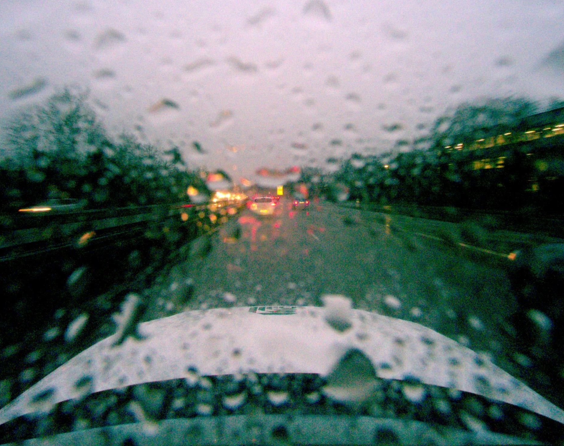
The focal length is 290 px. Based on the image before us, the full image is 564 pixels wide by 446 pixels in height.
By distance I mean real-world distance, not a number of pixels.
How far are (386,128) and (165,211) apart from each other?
20.8 m

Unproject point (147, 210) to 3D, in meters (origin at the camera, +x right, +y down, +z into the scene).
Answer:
(-3.89, -0.36, 8.24)

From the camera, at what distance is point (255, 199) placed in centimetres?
1920

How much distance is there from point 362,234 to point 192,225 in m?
7.94

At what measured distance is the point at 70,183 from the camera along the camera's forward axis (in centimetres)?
3492

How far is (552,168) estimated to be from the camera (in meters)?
24.3

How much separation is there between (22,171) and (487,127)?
1872 inches

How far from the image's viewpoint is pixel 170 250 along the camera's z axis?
7963 millimetres

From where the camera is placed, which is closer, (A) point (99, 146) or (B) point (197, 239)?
(B) point (197, 239)

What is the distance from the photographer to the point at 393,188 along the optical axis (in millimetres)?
25309

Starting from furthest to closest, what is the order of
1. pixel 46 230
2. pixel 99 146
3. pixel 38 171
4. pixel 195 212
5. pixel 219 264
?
1. pixel 99 146
2. pixel 38 171
3. pixel 195 212
4. pixel 219 264
5. pixel 46 230

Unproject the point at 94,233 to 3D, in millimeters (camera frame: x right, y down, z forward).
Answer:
(-3949, 207, 5982)

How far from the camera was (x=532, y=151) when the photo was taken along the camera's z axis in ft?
81.8

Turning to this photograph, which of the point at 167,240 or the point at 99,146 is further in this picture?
the point at 99,146

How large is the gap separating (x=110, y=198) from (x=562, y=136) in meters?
51.1

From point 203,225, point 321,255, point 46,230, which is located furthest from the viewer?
point 203,225

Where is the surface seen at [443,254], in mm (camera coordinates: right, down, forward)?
(3820, 720, 7274)

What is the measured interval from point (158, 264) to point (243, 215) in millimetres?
12570

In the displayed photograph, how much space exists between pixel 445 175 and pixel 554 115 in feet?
33.3

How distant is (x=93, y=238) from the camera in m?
5.94

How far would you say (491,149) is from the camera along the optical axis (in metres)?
26.8

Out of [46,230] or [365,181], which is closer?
[46,230]

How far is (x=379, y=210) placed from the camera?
2587 cm
